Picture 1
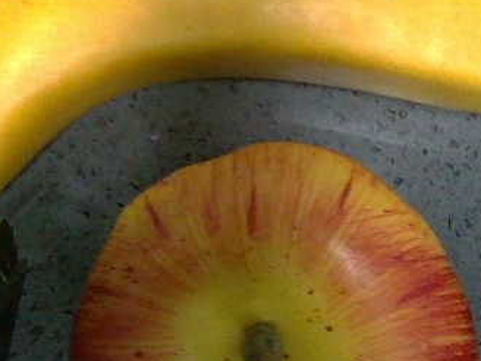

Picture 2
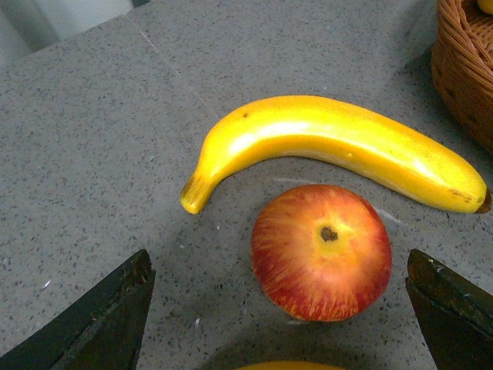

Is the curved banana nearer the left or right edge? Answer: right
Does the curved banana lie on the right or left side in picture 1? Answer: left
